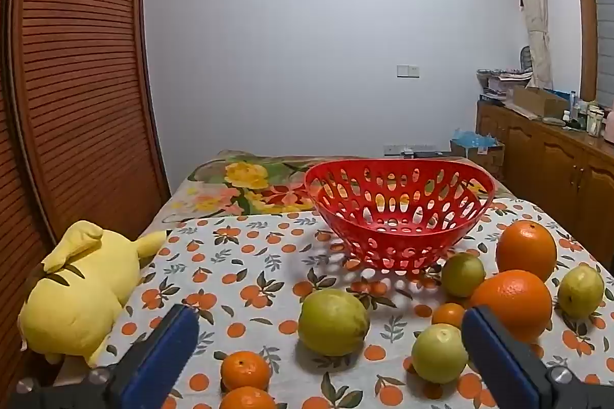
Which direction, right or left, gets the yellow plush toy over to the red perforated basket at (398, 212)? Answer: Right.
Find the yellow-green fruit at (333, 323) in the image. Is the yellow plush toy to the right or left of it? Answer: Left.
Answer up or down. In the frame, which way is the red perforated basket at (398, 212) from the yellow plush toy? Answer: Up.
Is the yellow-green fruit at (333, 323) thinner than 5 centimetres in width? Answer: Nope.
